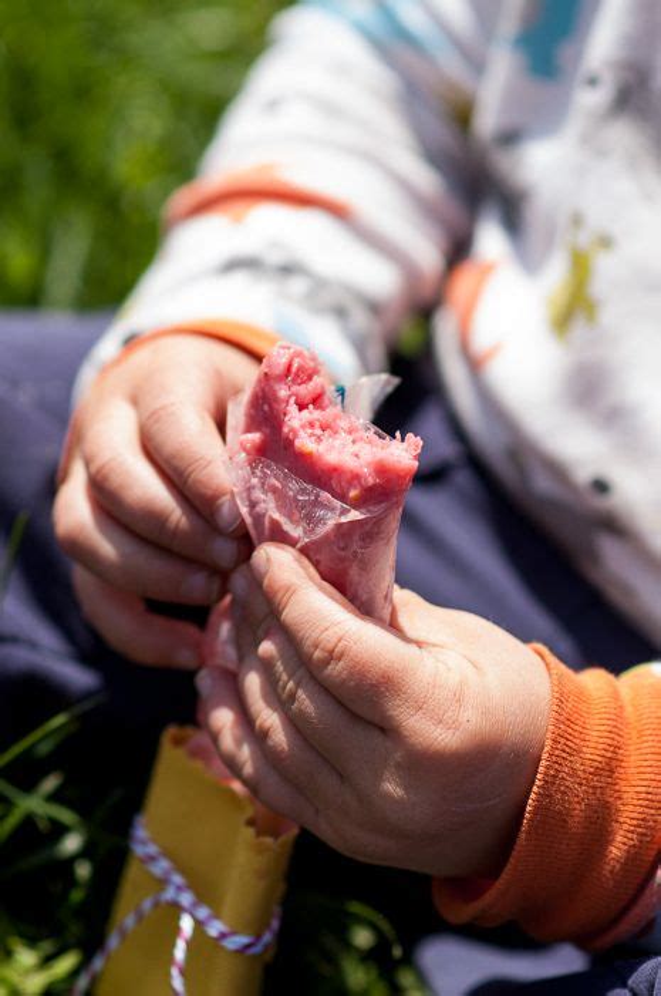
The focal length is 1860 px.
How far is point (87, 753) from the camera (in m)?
0.466
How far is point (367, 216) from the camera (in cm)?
50.1
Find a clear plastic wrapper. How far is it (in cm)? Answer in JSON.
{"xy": [319, 511], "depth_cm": 34.7}
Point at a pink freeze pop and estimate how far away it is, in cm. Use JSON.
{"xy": [319, 477], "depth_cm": 34.3}
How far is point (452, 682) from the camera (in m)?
0.347
